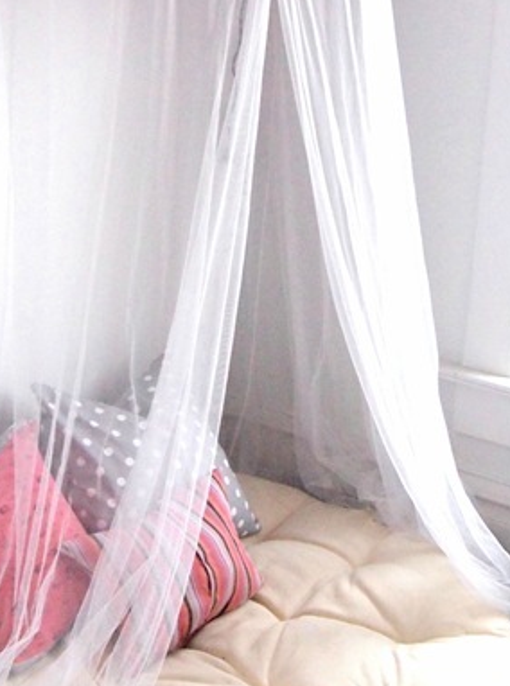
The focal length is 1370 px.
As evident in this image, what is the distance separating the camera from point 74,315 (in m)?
2.19

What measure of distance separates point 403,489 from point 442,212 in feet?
1.93

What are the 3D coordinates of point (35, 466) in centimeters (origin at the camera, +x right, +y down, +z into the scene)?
(-36, 20, 223)

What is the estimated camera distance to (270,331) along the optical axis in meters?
2.80

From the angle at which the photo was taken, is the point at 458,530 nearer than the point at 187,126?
No

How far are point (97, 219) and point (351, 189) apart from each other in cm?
51

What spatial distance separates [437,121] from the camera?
2.84 metres

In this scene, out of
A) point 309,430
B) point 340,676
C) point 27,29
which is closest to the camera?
point 27,29

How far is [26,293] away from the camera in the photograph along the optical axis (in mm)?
2175

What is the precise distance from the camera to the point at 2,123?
2039mm

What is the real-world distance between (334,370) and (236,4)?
0.91 meters

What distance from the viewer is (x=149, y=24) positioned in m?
2.03

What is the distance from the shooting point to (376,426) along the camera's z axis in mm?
2582

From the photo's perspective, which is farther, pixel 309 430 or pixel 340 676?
pixel 309 430

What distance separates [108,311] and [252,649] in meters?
0.66

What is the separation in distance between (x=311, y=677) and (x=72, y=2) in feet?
3.90

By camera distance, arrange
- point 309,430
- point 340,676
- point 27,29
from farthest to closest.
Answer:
point 309,430
point 340,676
point 27,29

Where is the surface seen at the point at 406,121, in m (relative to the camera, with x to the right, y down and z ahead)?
(0.31, -0.45, 2.81)

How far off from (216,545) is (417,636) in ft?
1.31

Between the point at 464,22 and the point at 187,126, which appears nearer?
the point at 187,126

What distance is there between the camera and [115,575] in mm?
2222

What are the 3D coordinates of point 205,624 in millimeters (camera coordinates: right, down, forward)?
(-90, 505, 2498)

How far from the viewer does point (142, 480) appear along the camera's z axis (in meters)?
2.22
